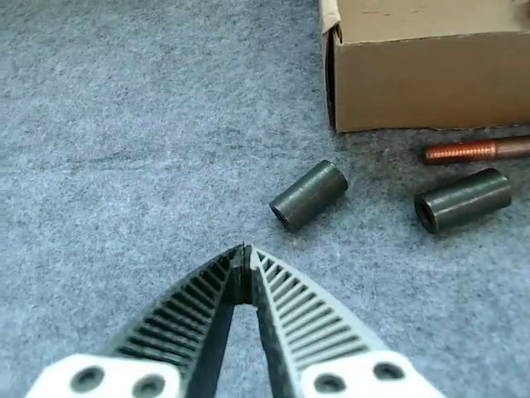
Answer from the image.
The dark sleeve at column 310, row 196 length?
A) 1.4 inches
B) 2.4 inches
A) 1.4 inches

To grasp the dark sleeve at column 310, row 196, what opening width is needed?
0.7 inches

The cardboard box at column 414, row 75 and the bare copper bolt at column 476, row 150: distance?
A) 2.0 inches
B) 1.1 inches
C) 6.0 inches
D) 3.4 inches
A) 2.0 inches

